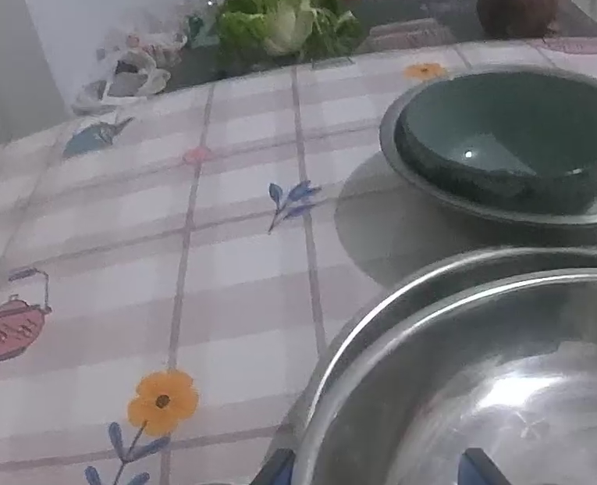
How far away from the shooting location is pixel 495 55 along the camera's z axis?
1.594ft

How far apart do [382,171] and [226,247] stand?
11.0 cm

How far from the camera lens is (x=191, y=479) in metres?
0.226

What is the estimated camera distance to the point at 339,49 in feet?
2.063

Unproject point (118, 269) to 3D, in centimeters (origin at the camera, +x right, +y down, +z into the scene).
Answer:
(-10.9, 1.4, 34.1)

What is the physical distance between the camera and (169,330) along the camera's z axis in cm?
29.4

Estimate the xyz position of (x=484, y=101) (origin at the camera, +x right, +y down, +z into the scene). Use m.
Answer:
(0.107, -0.086, 0.328)

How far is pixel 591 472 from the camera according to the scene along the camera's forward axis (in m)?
0.153

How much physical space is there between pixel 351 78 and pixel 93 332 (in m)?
0.299

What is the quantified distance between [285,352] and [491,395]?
0.116 metres

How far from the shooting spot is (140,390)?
0.878ft

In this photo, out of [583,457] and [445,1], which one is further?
[445,1]

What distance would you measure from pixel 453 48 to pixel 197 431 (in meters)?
0.416

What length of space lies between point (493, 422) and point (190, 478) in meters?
0.129

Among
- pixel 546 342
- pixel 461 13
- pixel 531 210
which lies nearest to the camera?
pixel 546 342

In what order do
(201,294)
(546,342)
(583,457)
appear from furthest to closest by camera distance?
(201,294) → (546,342) → (583,457)

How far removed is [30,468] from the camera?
0.798 feet

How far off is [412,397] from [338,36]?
547 millimetres

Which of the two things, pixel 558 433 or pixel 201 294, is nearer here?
pixel 558 433

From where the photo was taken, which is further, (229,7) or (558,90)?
(229,7)

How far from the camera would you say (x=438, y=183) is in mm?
271

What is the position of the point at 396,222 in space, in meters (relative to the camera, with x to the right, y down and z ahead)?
(0.055, -0.011, 0.326)

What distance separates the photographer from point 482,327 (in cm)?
17.9
